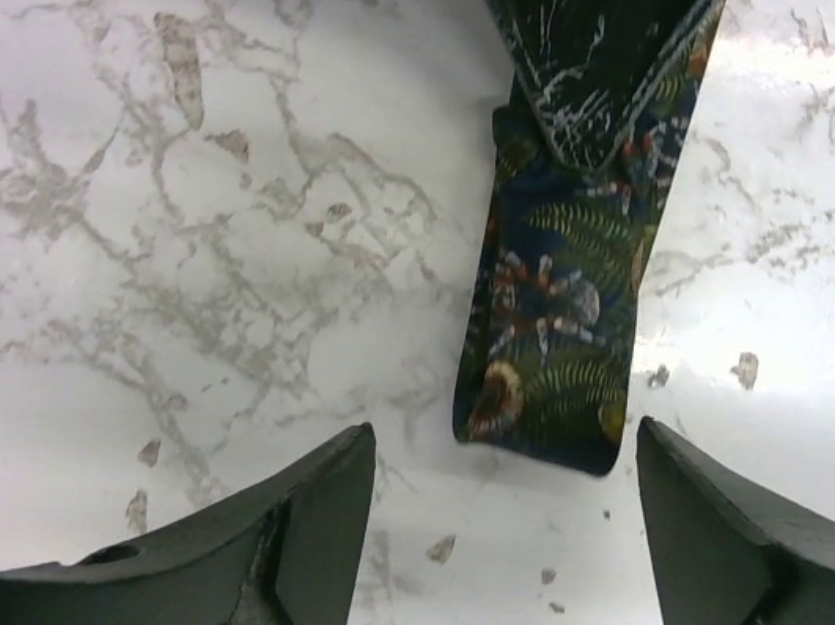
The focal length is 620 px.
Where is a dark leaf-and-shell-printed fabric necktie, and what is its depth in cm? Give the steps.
Location: (570, 236)
Edges: (492, 199), (655, 237)
Span in pixels = √((655 - 492)² + (237 - 199)²) = 167 px
Physical span ≈ 4.2 cm
Depth = focal length × physical span / span in pixels = 620 × 4.2 / 167 = 15.6 cm
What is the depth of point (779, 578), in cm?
7.3
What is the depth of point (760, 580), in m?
0.078
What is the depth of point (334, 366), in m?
0.173
